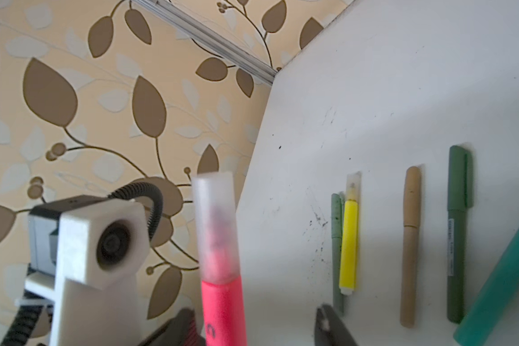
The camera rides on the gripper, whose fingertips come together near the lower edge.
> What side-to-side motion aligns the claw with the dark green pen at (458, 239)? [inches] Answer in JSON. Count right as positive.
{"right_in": 6.6}
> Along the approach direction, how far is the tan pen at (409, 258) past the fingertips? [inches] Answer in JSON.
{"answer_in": 5.8}
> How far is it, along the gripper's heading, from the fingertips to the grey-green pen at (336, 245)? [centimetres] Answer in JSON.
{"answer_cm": 21.7}
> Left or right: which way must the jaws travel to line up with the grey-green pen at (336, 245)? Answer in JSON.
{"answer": "right"}
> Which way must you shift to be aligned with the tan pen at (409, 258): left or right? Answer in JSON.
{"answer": "right"}
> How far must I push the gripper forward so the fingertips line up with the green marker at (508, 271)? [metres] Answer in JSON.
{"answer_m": 0.090}
